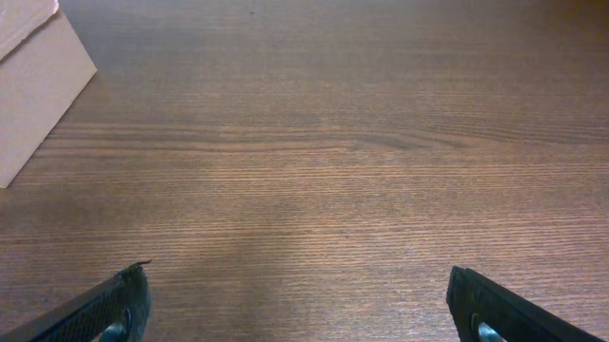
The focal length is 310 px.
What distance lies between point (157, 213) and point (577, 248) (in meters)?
0.298

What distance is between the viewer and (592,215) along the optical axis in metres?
0.236

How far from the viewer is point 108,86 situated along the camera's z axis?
0.281 m

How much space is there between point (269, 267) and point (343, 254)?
0.163 feet

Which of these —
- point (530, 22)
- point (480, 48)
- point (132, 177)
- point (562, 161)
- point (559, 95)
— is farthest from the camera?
point (530, 22)

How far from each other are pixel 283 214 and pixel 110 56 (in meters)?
0.245

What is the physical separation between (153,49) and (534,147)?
1.239ft

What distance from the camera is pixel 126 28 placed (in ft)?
1.099

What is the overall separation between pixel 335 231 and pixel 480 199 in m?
0.119

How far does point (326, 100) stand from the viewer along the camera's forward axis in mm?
290

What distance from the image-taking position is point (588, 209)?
0.239m

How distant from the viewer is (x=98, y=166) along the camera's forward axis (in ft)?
0.758

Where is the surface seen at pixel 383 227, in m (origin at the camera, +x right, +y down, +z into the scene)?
(0.057, 0.041, 0.218)

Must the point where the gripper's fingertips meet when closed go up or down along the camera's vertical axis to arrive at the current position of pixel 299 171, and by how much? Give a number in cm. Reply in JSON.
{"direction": "up", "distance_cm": 3.4}

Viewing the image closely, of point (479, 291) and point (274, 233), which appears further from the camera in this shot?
point (274, 233)

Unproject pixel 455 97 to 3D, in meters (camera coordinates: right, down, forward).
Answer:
(0.153, -0.072, 0.305)

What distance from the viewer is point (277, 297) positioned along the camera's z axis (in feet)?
0.612

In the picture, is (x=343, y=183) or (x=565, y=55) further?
(x=565, y=55)

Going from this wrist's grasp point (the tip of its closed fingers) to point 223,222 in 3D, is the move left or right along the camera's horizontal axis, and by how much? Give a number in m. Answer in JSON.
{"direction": "left", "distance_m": 0.054}

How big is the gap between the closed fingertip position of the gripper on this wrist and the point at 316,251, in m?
0.112

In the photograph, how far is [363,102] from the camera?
0.292 meters

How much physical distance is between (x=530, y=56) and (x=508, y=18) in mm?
84

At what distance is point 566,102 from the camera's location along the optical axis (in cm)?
31.3

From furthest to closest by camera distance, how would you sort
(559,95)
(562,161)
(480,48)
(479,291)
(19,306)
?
(480,48)
(559,95)
(562,161)
(19,306)
(479,291)

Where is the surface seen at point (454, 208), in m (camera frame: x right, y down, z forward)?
(0.115, 0.029, 0.231)

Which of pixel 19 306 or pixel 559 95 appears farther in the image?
pixel 559 95

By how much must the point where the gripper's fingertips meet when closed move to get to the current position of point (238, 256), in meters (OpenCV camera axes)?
(-0.041, 0.021, 0.105)
